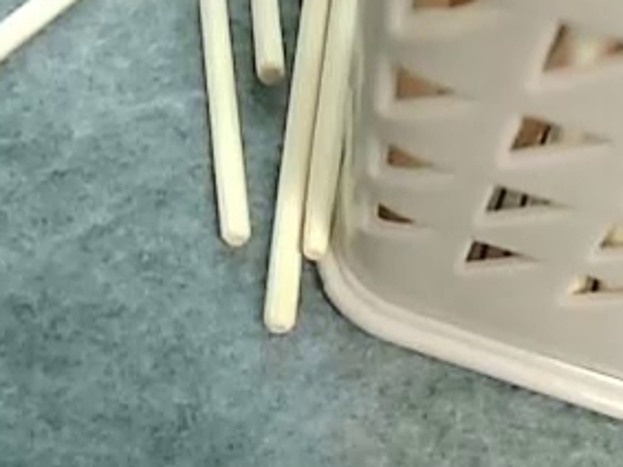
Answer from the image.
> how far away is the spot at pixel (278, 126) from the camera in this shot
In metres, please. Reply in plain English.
The z-distance from the camera to the spot at pixel (278, 126) is 0.200 metres.
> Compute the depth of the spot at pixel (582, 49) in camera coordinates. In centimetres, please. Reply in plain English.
The z-distance from the camera to the spot at pixel (582, 49) is 10.7 centimetres.
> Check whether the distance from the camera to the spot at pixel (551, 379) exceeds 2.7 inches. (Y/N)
Y
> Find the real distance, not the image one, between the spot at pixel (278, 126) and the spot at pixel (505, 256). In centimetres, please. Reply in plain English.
The distance from the spot at pixel (278, 126) to the spot at pixel (505, 256) is 6.6 centimetres.
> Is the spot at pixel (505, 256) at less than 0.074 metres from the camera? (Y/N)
N
